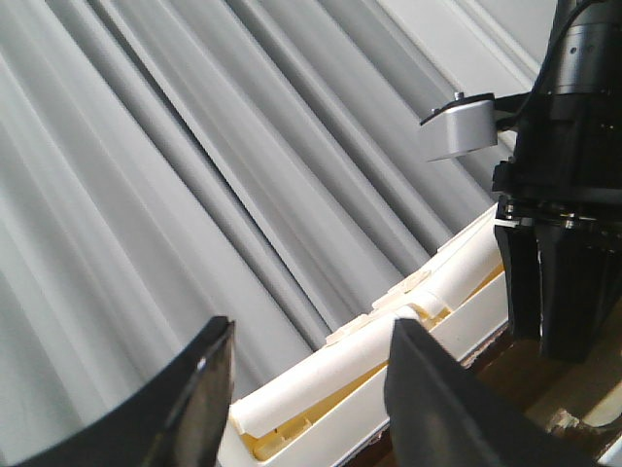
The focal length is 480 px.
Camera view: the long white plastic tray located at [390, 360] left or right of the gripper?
right
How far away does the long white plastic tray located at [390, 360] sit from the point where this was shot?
11.1 cm
